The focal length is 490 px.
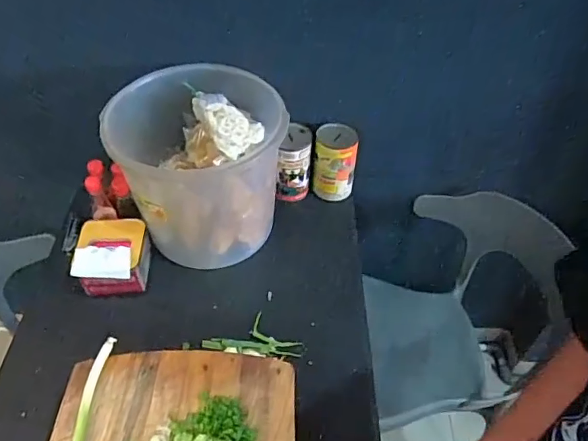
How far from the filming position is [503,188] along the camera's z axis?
3.471 feet

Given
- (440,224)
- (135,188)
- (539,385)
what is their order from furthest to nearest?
(440,224) → (135,188) → (539,385)

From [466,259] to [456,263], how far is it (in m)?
0.025

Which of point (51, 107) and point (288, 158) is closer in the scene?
point (288, 158)

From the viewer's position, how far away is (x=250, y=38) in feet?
2.464

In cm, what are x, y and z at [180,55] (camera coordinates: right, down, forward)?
(-20.4, -29.5, 86.9)

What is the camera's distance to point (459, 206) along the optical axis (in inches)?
44.23

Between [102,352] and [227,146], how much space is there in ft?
1.280

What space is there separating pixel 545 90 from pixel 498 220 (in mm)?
357

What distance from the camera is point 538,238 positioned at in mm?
1136

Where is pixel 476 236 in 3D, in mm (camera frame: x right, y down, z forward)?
(436, 38, 1166)

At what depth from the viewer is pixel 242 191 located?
2.569 ft

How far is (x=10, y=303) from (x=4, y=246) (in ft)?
0.436

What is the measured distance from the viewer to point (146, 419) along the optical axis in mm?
576

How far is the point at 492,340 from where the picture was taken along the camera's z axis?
157.5 centimetres

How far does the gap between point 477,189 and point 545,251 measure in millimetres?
244

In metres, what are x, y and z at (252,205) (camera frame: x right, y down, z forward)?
(-0.071, -0.025, 0.823)

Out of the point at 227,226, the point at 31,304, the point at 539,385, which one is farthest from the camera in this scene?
the point at 31,304

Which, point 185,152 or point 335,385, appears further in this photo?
point 185,152

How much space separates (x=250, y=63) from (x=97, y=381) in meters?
0.544

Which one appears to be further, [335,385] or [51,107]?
[51,107]

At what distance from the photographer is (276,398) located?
0.591m

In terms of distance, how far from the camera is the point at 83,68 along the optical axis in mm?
974
